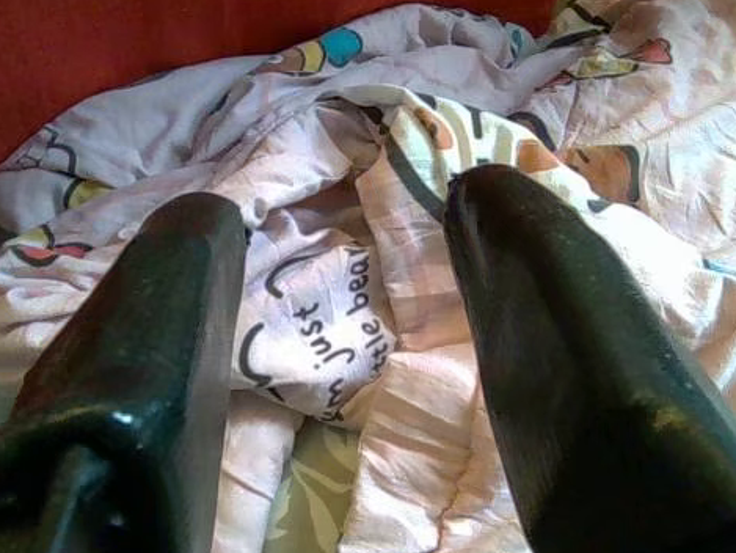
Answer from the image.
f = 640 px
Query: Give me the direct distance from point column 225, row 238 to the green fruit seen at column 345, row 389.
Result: Green fruit not visible
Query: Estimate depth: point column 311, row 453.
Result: 35.2 cm
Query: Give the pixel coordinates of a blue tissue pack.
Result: Not in this picture
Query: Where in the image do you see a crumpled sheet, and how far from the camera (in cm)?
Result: column 311, row 140, 36.9 cm
